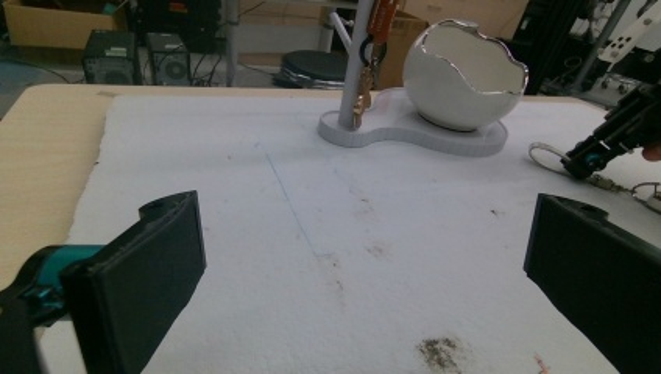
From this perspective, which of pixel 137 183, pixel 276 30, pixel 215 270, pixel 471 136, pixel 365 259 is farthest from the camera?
pixel 276 30

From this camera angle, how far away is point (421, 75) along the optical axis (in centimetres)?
36.0

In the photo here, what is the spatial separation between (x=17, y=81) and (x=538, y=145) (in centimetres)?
227.4

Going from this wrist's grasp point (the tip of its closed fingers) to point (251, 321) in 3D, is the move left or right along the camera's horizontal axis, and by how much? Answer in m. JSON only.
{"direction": "left", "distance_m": 0.050}

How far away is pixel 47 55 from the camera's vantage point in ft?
6.29

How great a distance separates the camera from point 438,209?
0.930ft

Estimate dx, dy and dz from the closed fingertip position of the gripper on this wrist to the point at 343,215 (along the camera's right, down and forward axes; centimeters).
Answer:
(0.0, 1.4, 14.3)

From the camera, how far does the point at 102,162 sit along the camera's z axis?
261mm

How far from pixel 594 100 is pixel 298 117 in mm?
3931

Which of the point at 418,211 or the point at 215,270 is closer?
the point at 215,270

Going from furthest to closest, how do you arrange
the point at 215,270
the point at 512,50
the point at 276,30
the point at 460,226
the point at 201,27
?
1. the point at 512,50
2. the point at 201,27
3. the point at 276,30
4. the point at 460,226
5. the point at 215,270

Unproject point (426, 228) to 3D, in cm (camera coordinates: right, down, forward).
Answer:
(7.4, 3.2, 26.1)

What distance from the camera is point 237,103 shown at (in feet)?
1.27

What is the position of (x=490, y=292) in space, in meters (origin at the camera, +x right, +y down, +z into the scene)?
(0.103, 0.068, 0.217)

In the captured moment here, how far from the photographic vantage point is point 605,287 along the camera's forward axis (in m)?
0.07

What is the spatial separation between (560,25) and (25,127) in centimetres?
160.0

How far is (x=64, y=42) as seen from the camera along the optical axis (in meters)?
1.83

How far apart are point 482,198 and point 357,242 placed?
0.14 meters

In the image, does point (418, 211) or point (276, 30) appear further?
point (276, 30)

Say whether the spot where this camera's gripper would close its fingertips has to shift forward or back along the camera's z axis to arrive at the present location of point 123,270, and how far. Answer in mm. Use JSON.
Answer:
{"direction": "back", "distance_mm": 58}

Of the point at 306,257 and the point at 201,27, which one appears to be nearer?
the point at 306,257

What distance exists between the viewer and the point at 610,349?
0.232 feet

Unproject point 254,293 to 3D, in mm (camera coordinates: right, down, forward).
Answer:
(-42, 59, 188)

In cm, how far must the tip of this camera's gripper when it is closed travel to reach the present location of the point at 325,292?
10.0

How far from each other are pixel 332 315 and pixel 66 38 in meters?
2.35

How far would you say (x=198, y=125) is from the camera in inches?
13.13

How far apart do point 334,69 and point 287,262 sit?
3.743 ft
